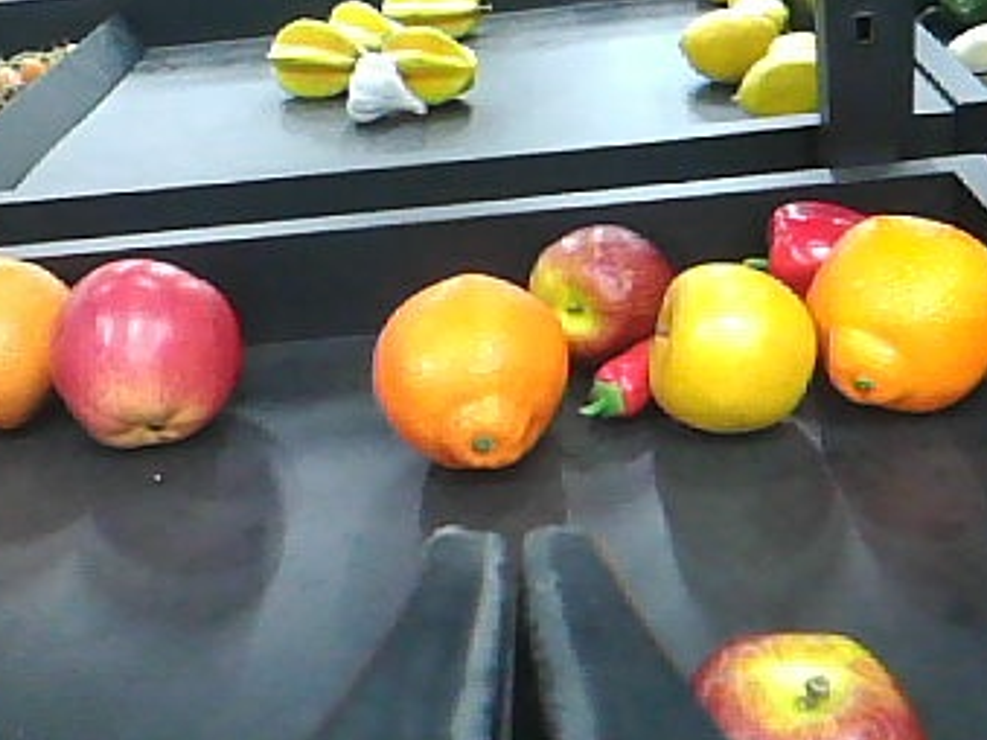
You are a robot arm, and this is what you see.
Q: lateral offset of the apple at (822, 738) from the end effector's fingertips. right by 8.3 centimeters
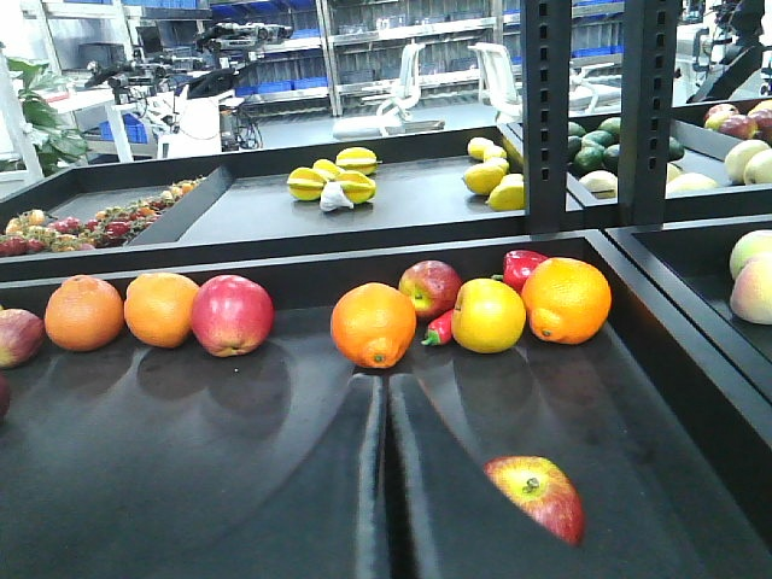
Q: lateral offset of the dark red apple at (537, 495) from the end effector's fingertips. right by 9.0 centimeters
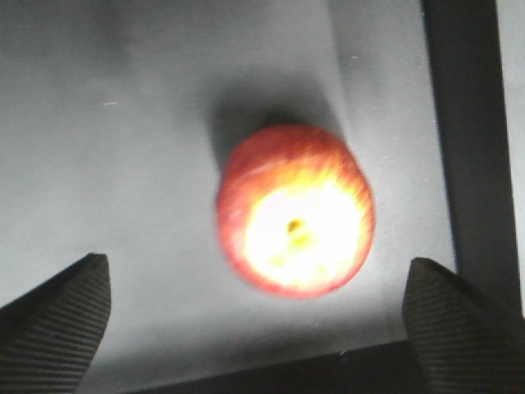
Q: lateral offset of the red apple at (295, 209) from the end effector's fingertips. right by 1.2 centimeters
